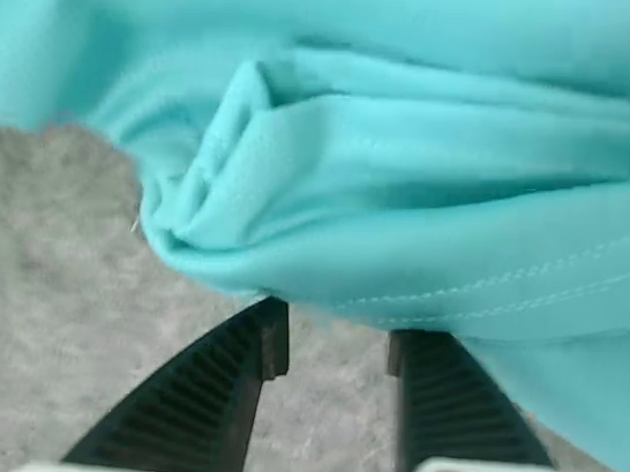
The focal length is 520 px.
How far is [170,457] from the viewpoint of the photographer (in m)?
0.080

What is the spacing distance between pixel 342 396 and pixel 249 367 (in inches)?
2.31

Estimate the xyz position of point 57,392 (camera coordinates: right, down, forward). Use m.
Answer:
(-0.079, 0.048, 0.162)

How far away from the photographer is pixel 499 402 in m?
0.094

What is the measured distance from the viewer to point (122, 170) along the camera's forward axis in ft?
0.392

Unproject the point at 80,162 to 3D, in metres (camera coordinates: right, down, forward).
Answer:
(-0.055, -0.017, 0.122)

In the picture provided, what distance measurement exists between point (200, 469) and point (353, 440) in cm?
9.6

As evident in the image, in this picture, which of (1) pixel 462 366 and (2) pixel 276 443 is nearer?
(1) pixel 462 366

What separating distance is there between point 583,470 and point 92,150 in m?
0.171

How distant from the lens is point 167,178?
117 millimetres

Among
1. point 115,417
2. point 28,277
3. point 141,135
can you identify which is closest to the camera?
point 115,417

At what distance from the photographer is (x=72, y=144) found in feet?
0.391

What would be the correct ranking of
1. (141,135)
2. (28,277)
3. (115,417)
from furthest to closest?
(28,277), (141,135), (115,417)

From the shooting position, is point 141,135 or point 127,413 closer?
point 127,413

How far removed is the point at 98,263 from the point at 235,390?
0.061 metres

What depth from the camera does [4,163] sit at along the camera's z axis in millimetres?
124

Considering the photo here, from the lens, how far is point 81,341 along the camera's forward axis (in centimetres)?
15.0

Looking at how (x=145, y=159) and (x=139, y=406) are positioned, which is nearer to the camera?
(x=139, y=406)

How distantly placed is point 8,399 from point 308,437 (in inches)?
3.72

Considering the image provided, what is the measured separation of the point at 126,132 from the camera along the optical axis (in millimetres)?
113

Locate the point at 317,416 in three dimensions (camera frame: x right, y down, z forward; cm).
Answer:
(0.1, 5.5, 16.2)

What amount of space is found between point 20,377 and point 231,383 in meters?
0.096

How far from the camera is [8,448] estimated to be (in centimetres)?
17.7
